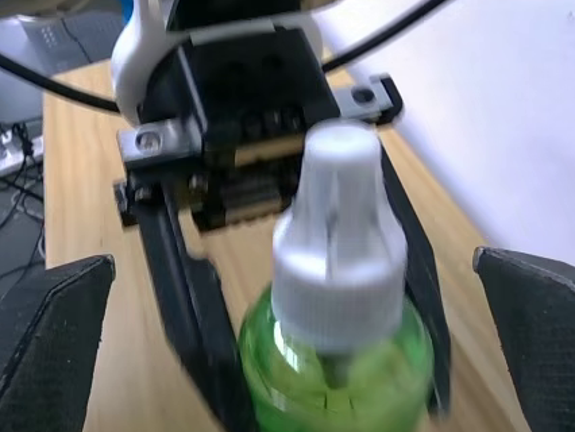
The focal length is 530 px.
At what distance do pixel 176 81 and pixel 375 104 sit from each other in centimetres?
6.0

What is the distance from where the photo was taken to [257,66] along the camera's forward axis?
5.59 inches

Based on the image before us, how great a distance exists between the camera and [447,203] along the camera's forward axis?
40.3cm

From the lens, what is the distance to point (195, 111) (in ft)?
0.45

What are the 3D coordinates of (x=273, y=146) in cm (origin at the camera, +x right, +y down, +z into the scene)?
(-0.4, -1.8, 13.9)

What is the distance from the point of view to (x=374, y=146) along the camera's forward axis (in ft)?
0.30

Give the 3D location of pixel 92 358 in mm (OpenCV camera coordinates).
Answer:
(-35, 25, 91)

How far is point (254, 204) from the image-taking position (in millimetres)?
156

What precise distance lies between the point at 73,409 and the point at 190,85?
8.6 cm

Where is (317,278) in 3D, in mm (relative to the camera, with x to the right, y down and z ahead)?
(5, 12, 98)

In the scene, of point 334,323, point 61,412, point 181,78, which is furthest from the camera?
point 181,78

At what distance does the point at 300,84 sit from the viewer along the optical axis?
0.14m

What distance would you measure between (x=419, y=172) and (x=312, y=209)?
0.35 meters

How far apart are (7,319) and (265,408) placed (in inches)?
2.45

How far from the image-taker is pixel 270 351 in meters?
0.12

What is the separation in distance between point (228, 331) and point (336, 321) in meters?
0.03

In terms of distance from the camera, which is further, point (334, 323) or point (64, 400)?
point (334, 323)

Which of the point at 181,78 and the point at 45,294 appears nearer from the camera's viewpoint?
the point at 45,294

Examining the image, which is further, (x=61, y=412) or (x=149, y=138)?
(x=149, y=138)

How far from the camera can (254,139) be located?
0.445 ft

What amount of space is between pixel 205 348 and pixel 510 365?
61 millimetres

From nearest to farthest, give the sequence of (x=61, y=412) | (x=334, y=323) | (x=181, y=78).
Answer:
(x=61, y=412) < (x=334, y=323) < (x=181, y=78)

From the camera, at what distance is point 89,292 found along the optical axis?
3.48 inches
